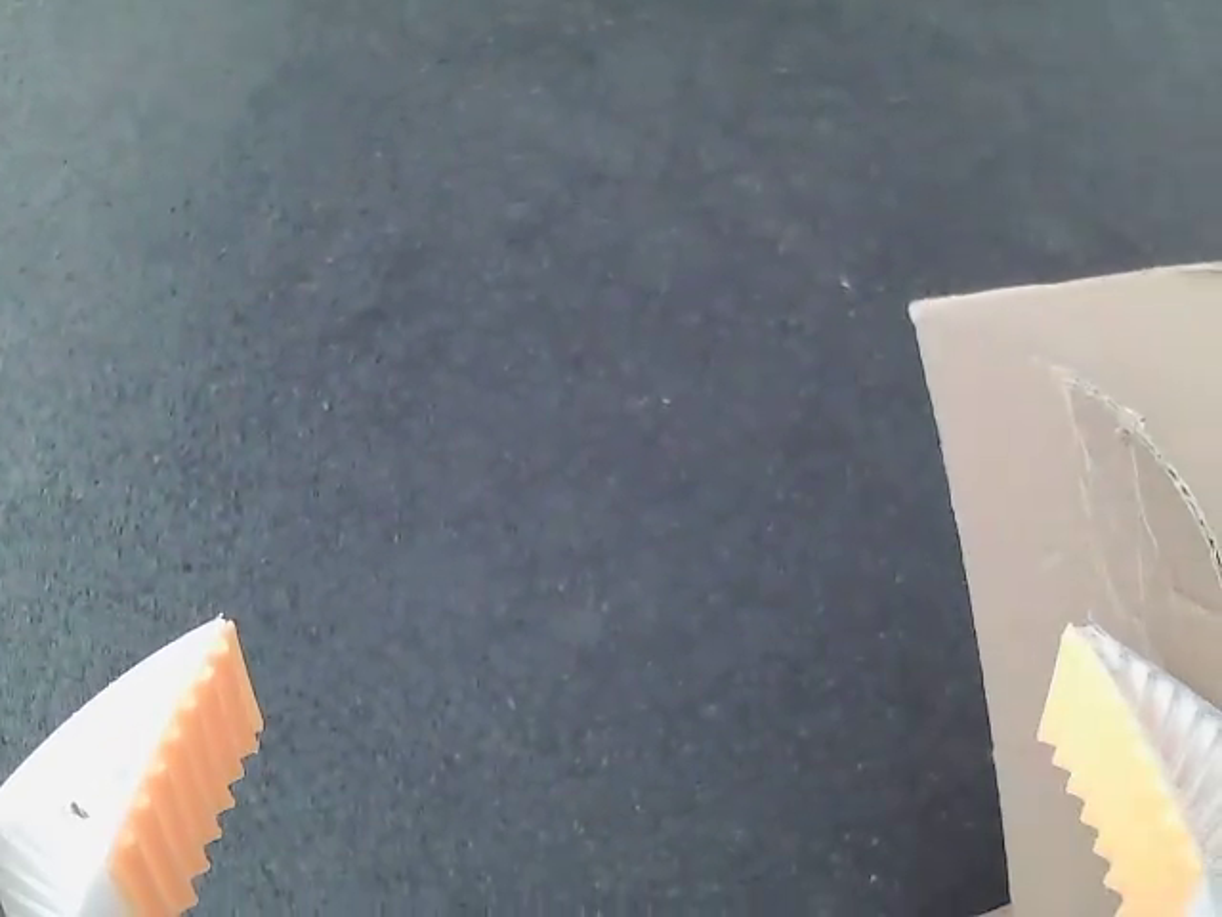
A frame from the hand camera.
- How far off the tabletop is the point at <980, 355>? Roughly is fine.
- Approximately 12 centimeters.
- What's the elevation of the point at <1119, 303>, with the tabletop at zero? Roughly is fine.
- Approximately 13 centimeters.
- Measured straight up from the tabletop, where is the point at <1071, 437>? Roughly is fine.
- Approximately 12 centimeters.
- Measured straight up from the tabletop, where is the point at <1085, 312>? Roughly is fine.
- Approximately 13 centimeters.
